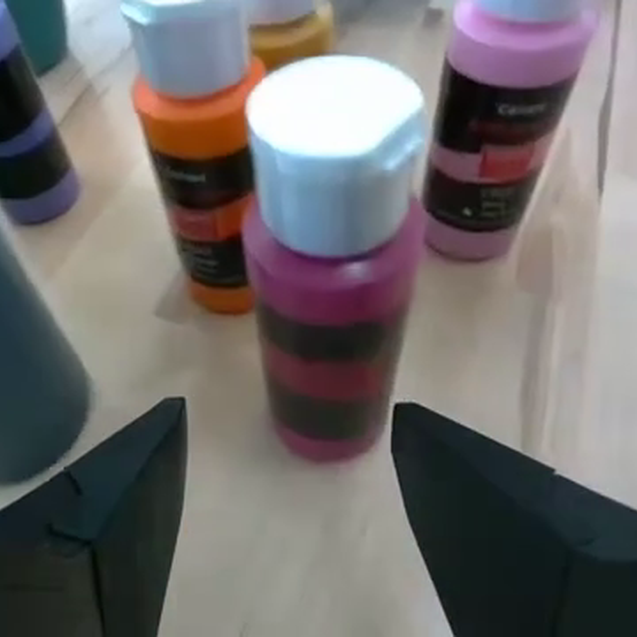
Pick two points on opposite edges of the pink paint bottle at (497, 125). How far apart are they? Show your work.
Physical size ≈ 3.1 cm
Edges: (437, 115), (553, 135)
Size in pixels = √((553 - 437)² + (135 - 115)²) = 118 px
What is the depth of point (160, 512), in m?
0.083
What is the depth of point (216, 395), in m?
0.173
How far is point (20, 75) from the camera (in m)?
0.190
